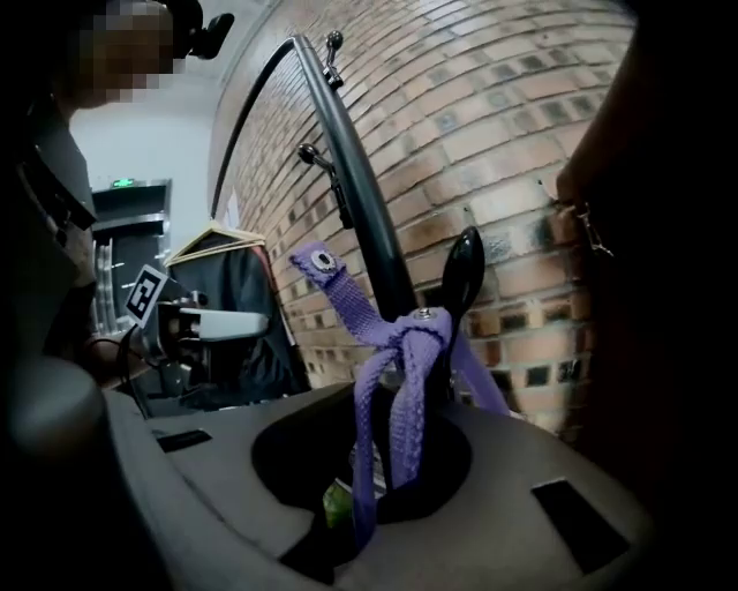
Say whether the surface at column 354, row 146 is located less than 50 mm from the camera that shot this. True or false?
False
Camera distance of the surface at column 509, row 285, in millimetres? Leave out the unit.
241
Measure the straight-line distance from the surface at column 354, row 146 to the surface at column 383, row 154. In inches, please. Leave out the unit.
10.9
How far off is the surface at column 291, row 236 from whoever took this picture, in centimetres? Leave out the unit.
56.4
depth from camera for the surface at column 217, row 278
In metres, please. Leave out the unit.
0.569
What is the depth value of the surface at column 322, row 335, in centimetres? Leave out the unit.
56.8
